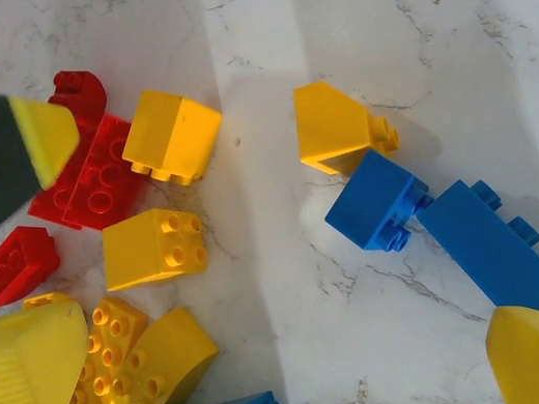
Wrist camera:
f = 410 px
[request] Pulling the blue lego at (383, 194) to centre it in the picture: is the leading edge its left or right side?
[reply] left
[request] If the gripper drifted off the blue lego at (383, 194) and ended up over the yellow lego brick at (154, 246), which way did it drift, left or right?
[reply] left
[request] Should someone who says the yellow lego brick at (154, 246) appears left of the gripper in the wrist camera view be corrected?
[reply] no
